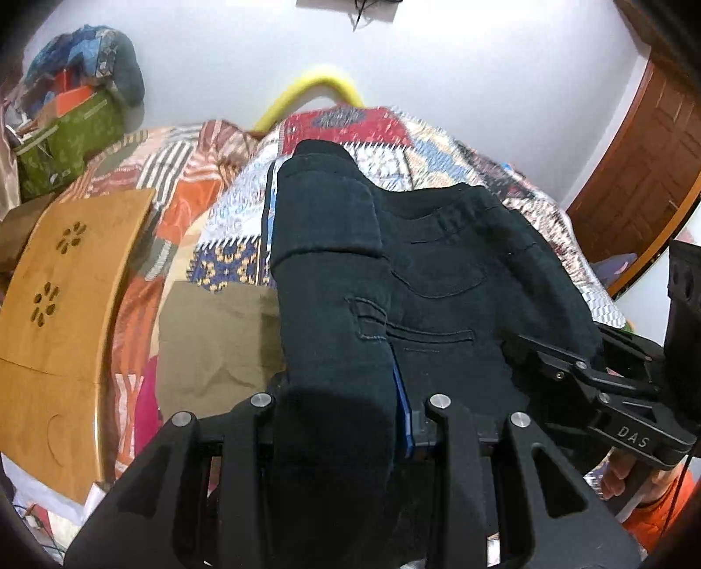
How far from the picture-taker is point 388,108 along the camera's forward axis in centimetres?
49.3

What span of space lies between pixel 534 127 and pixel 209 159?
175.5cm

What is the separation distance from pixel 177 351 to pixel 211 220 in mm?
239

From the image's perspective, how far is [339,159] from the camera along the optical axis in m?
0.14

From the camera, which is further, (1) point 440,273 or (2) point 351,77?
(2) point 351,77

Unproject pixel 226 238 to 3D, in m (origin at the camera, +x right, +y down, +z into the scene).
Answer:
(-0.160, -0.059, 0.319)

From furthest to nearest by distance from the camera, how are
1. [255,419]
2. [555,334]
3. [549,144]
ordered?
[549,144] > [555,334] > [255,419]

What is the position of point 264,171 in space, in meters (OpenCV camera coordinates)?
(-0.135, -0.177, 0.382)

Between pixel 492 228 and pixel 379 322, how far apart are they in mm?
135

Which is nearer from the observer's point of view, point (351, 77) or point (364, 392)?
point (364, 392)

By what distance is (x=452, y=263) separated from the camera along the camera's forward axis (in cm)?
17.5

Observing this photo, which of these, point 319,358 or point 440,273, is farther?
point 440,273

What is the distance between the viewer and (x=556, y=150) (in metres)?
1.30

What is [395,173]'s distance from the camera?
38.3 cm

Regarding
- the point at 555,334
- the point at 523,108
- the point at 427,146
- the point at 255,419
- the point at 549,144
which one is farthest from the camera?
the point at 549,144

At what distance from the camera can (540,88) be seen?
0.93 meters

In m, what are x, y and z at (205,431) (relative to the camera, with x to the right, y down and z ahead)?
(-0.043, 0.044, 0.063)

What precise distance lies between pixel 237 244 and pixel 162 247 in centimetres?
23.6

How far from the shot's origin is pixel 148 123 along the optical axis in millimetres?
856

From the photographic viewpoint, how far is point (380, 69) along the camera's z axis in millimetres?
918

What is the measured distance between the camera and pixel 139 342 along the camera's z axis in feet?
0.88

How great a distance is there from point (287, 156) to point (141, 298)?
0.32 m

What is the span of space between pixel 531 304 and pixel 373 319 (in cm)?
12.5
